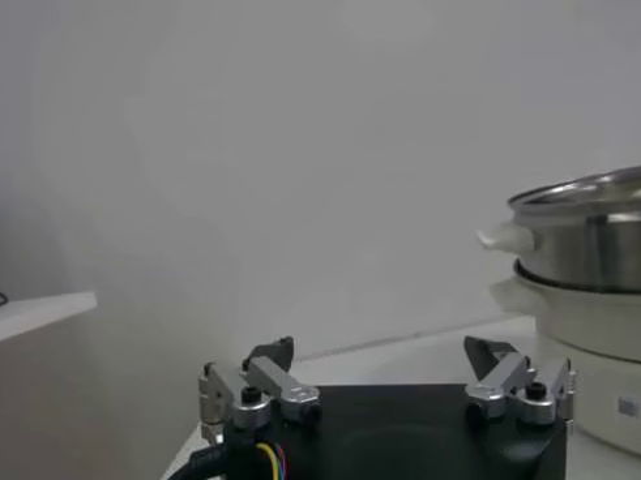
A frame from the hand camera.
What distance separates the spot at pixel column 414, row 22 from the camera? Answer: 66.5 cm
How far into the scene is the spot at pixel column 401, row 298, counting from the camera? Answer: 72.2 cm
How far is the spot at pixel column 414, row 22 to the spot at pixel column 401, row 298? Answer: 44.1 cm
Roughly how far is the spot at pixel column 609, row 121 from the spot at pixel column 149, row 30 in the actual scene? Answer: 74.9 cm
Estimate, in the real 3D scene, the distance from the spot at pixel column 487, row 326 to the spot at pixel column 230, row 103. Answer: 55.7 cm
